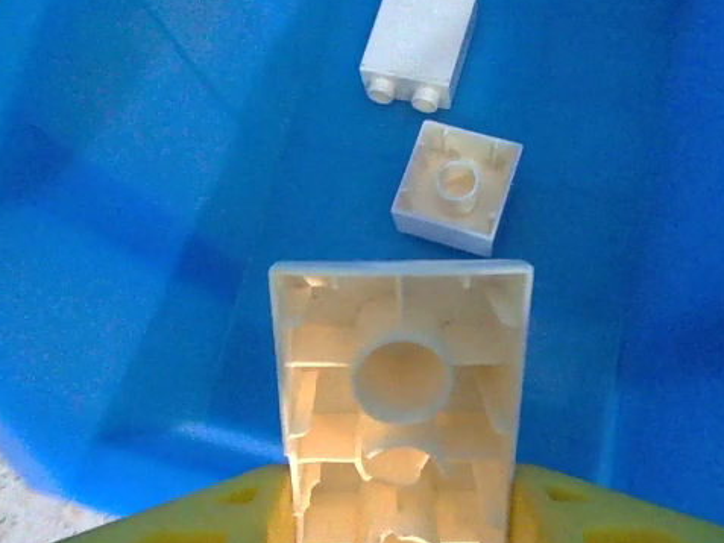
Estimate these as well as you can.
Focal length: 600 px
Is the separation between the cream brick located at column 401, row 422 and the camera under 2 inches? no
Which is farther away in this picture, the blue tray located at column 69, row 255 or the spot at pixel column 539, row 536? The blue tray located at column 69, row 255 is the more distant one.
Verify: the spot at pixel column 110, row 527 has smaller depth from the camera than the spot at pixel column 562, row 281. yes
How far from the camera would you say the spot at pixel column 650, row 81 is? Roughly 7.8 inches.
